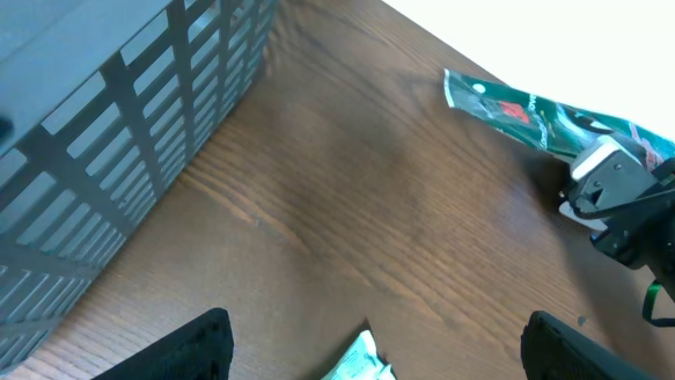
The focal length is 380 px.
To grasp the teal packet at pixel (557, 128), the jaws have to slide right.
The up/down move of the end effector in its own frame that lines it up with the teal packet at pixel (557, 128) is 1.3 inches down.
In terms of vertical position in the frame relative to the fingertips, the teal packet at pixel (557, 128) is further up.
